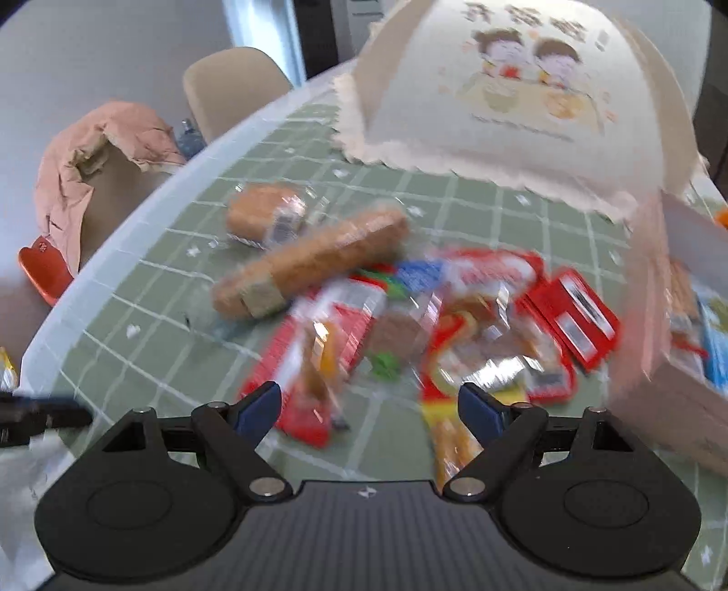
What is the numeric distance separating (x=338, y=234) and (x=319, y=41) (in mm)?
3736

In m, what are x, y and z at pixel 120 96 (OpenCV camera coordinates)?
(-1.440, -1.223, 1.291)

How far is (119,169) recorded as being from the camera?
29.60 inches

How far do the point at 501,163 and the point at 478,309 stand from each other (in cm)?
20.8

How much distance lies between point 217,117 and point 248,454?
101.3cm

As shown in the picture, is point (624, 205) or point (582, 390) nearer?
point (582, 390)

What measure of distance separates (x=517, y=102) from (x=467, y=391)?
0.333 m

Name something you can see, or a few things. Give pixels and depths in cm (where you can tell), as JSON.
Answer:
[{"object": "cream food cover", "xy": [514, 91], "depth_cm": 29.1}, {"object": "long wrapped roll", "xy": [314, 263], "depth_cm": 23.1}, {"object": "pink box", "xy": [673, 345]}, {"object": "chair", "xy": [227, 86], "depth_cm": 79.6}, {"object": "round wrapped bun", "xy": [266, 216], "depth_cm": 26.7}]

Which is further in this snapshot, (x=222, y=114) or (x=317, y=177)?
(x=222, y=114)

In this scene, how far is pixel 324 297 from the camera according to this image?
0.234 meters

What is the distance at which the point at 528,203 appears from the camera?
11.69 inches

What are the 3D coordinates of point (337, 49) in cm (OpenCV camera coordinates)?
(-34.8, -295.0, 307.6)

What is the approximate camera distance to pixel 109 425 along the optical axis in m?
0.190

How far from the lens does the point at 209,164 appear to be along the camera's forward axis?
16.65 inches

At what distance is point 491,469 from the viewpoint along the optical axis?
60 mm

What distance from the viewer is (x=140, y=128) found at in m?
0.744

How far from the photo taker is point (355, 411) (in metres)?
0.193

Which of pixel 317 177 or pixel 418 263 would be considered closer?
pixel 418 263
